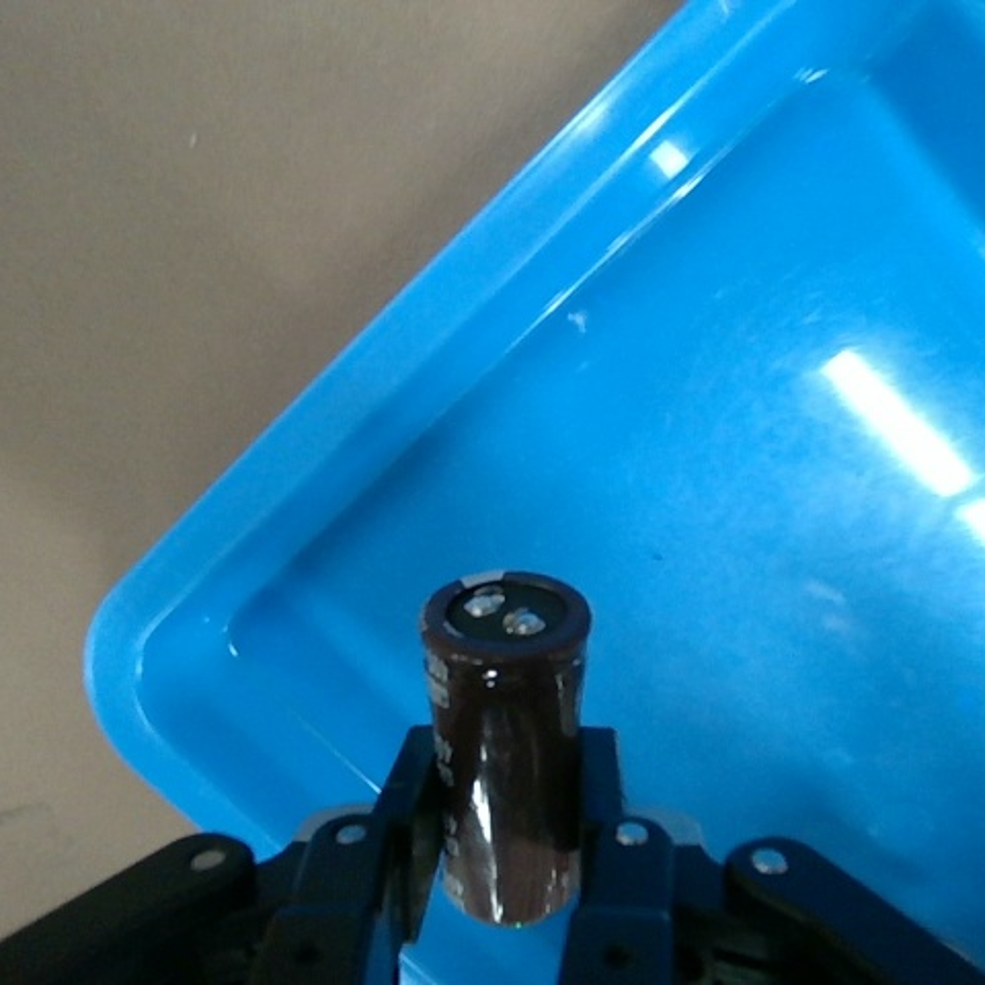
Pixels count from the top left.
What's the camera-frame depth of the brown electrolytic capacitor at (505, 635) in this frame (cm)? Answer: 13.3 cm.
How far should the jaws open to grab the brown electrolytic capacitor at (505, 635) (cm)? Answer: 2.4 cm.
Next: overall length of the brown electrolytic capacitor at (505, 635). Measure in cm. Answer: 6.5 cm.
